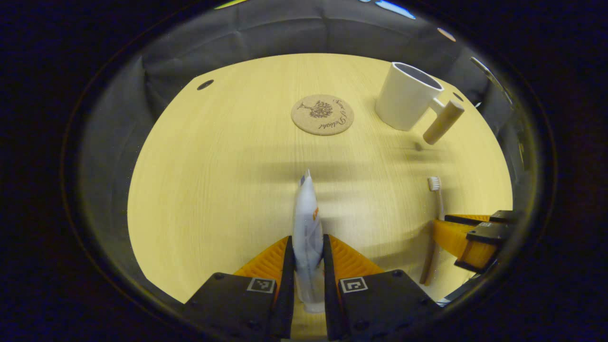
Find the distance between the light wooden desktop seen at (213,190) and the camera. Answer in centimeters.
17.0 cm
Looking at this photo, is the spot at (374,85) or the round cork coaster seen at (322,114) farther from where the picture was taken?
the spot at (374,85)
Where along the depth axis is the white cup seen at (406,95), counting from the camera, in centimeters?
13.6 cm
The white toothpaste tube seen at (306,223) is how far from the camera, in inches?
4.8 in
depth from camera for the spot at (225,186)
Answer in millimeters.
172 mm
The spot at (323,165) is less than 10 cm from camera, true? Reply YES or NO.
NO
